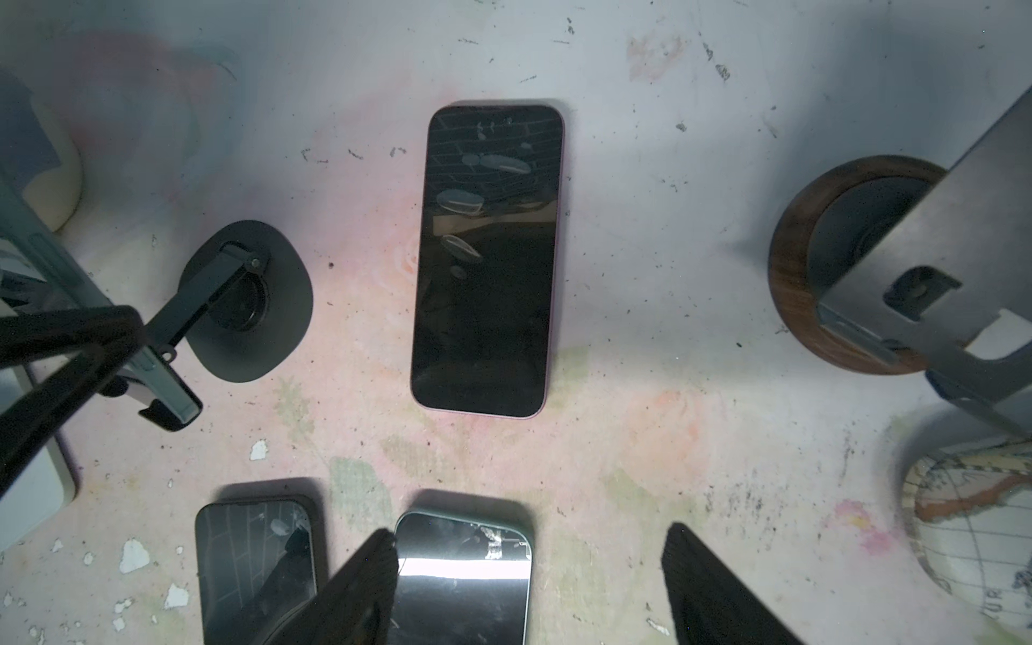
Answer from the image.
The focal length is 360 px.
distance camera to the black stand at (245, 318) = 8.0 in
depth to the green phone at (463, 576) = 7.2 in
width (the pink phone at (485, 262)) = 2.7 in
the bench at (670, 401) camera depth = 7.0 in
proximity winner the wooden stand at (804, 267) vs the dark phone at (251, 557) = the wooden stand
